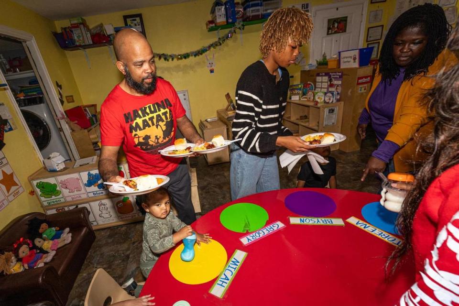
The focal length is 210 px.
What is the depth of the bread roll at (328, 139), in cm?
161.1
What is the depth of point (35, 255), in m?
1.98
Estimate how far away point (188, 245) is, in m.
1.05
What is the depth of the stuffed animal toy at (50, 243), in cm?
210.9
